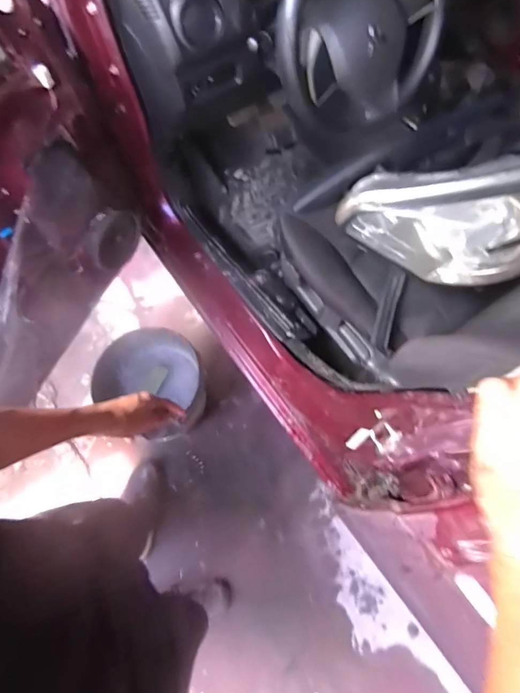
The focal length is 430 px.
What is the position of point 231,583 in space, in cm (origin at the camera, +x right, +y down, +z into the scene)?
(-8.2, 65.0, 126.9)

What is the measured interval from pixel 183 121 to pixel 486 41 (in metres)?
1.172

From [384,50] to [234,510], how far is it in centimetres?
123.6

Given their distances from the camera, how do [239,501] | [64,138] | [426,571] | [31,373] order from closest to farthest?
[426,571] → [64,138] → [31,373] → [239,501]

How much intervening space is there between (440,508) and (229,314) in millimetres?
827

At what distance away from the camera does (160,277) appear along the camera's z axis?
1604 mm

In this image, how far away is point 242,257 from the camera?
139.5cm

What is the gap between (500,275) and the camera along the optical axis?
87.4 centimetres

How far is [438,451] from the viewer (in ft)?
1.635

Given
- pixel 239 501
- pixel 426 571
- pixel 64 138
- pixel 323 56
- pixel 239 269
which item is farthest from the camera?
pixel 239 501

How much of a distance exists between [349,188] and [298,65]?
1.030ft

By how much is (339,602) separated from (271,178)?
1.288 metres

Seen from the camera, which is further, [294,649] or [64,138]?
[294,649]

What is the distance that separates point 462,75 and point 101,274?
3.626 feet

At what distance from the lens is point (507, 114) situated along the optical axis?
0.890 m

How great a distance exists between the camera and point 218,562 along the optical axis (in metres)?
1.284

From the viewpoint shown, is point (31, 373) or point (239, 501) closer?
point (31, 373)

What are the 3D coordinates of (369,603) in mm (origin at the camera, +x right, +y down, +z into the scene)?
(299, 692, 1253)

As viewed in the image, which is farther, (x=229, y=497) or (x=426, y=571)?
(x=229, y=497)

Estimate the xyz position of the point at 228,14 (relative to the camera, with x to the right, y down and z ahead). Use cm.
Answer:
(-5.9, -62.1, 73.8)

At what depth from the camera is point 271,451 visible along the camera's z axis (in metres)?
1.466

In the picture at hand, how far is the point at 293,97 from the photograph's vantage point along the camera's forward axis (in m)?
0.734

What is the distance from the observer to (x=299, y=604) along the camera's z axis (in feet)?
4.128
